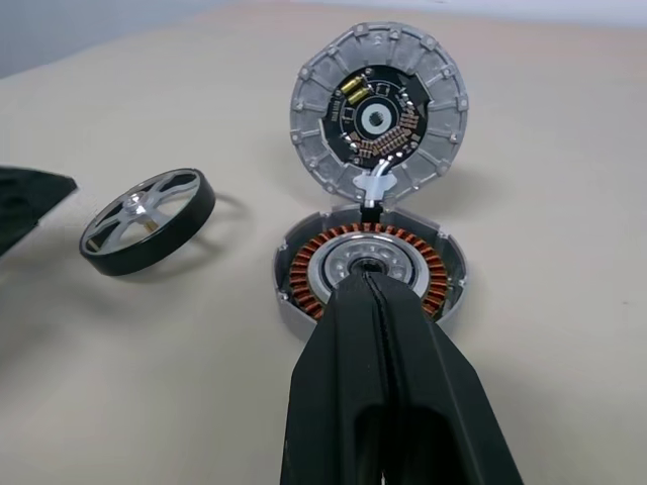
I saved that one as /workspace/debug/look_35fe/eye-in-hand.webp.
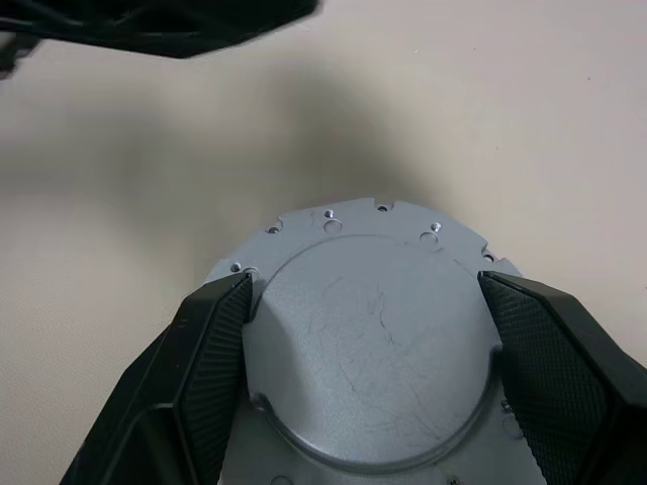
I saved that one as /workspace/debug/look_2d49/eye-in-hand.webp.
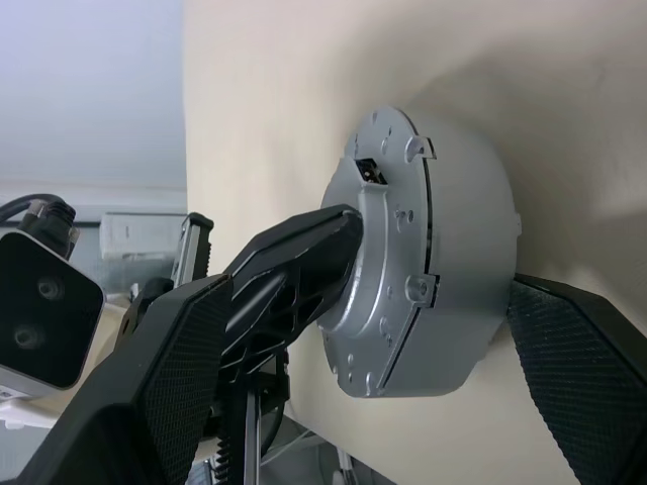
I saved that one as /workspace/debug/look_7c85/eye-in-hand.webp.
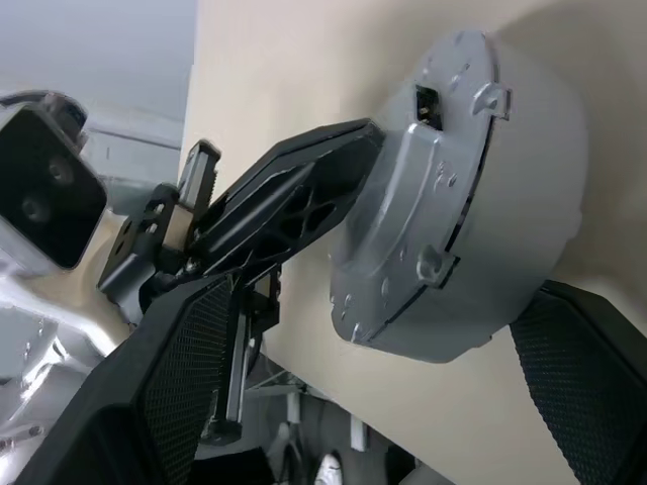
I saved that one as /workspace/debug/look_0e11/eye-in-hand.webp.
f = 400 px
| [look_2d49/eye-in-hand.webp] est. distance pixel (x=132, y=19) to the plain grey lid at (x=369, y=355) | 8 cm. |
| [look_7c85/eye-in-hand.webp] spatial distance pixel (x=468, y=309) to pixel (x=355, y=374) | 4 cm. |
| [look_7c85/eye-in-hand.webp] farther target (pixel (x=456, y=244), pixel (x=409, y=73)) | Pixel (x=409, y=73). |
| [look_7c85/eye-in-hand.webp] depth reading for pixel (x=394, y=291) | 10 cm. |
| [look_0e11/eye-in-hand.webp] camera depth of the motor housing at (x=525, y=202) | 7 cm. |
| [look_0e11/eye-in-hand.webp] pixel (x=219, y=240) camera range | 13 cm. |
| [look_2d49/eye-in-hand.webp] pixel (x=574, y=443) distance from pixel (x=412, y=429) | 3 cm. |
